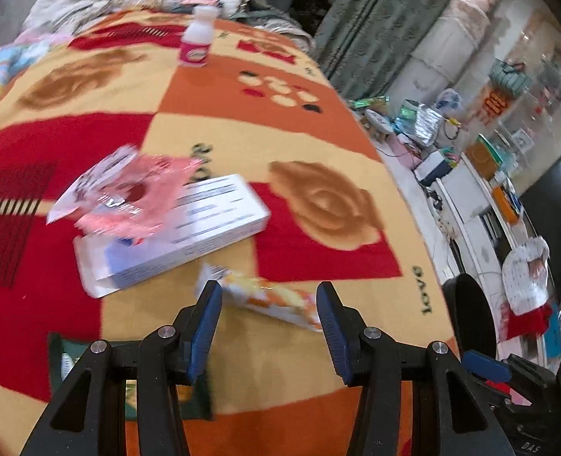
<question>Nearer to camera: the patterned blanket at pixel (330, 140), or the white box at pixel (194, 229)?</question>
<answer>The white box</answer>
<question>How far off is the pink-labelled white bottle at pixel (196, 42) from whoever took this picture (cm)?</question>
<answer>Approx. 26.5 cm</answer>
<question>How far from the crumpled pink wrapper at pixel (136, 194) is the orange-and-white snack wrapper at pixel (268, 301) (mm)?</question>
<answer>Approx. 95 mm</answer>
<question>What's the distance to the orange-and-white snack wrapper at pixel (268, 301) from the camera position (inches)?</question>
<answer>Approx. 5.2 in</answer>
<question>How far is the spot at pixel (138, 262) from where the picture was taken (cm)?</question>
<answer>Approx. 11.3 cm</answer>
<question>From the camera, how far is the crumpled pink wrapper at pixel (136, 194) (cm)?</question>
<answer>Approx. 11.3 cm</answer>
